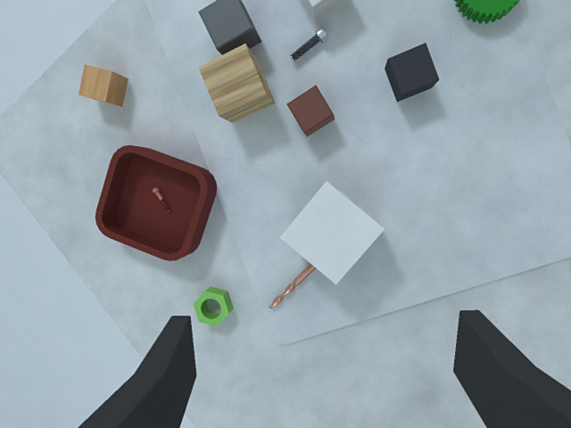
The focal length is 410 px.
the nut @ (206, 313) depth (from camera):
40.4 cm
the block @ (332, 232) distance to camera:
32.6 cm
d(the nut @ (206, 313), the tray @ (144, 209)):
12.1 cm
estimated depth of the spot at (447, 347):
38.1 cm
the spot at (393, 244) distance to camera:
37.8 cm
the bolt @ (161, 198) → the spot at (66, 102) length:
14.4 cm
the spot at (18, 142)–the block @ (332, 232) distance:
34.9 cm
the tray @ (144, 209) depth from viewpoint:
41.0 cm
